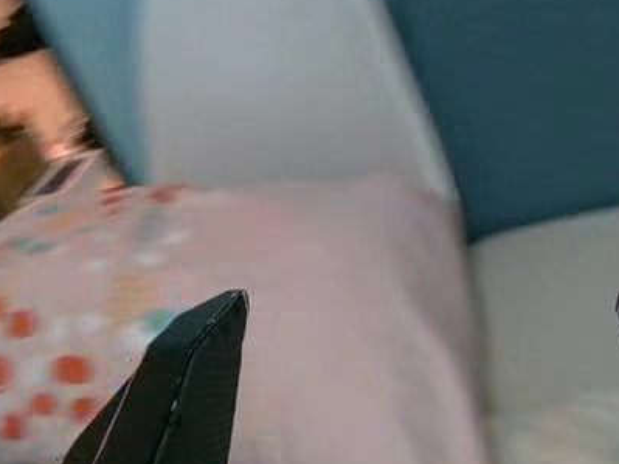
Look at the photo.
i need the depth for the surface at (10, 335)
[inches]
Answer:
22.0 inches.
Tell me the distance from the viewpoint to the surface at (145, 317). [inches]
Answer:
20.3 inches.
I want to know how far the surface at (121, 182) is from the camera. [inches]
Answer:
35.4 inches.
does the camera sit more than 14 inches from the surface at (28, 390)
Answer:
Yep.
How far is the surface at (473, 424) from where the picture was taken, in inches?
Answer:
17.6 inches.
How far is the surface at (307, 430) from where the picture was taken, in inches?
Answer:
17.7 inches.
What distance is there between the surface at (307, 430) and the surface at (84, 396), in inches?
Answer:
7.4 inches.
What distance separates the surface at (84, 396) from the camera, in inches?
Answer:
20.3 inches.
